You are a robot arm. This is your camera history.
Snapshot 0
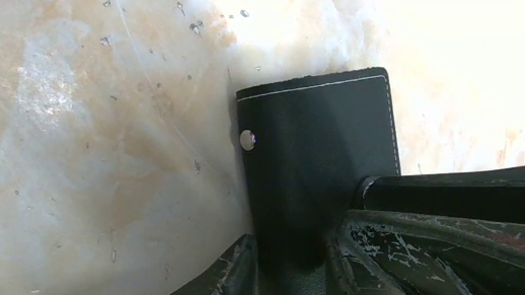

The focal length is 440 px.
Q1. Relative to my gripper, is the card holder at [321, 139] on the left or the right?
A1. right

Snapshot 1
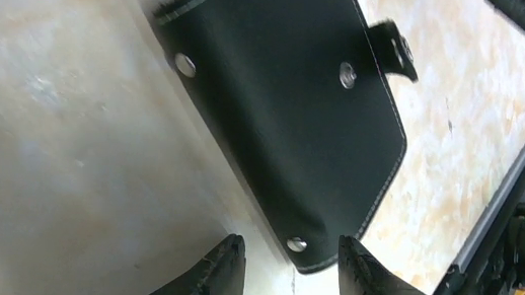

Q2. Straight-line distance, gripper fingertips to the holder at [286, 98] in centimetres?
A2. 4.9cm

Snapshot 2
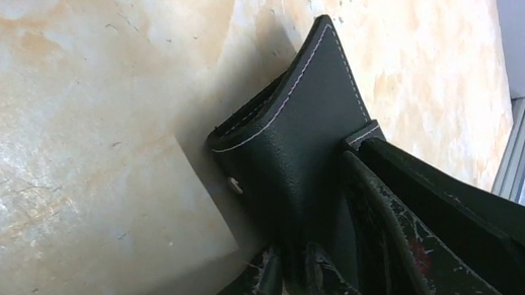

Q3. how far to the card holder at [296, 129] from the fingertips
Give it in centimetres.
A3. 4.0cm

